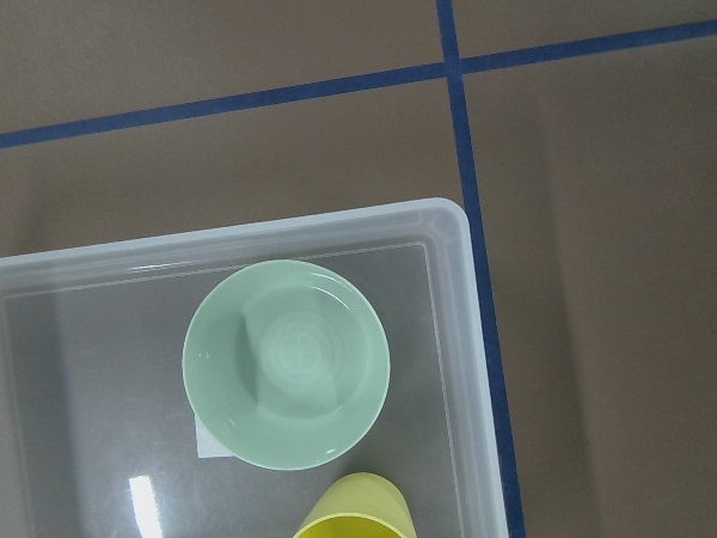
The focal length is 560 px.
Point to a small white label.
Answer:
(204, 439)

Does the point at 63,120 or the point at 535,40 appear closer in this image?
the point at 535,40

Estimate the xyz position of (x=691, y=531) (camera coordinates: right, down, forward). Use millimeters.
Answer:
(209, 165, 345)

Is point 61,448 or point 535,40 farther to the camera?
point 61,448

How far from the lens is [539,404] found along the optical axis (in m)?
0.351

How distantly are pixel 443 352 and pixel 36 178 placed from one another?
0.964ft

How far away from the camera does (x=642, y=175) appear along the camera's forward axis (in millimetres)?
345

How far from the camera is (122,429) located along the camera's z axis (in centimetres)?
37.0

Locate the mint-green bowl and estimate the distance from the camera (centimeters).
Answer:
(286,362), 35.9 centimeters

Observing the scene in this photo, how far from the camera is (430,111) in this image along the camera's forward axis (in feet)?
1.163

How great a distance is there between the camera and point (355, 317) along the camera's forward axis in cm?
35.2

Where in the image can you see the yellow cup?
(350,519)

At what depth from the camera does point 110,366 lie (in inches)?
14.58

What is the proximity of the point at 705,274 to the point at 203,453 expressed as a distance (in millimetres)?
340

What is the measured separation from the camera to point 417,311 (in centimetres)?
35.5

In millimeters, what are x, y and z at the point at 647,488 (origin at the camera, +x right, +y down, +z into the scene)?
(181, 138, 346)

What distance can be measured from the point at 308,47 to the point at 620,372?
0.941ft

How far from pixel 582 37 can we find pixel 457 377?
0.748 ft

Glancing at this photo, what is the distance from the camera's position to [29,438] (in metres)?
0.375
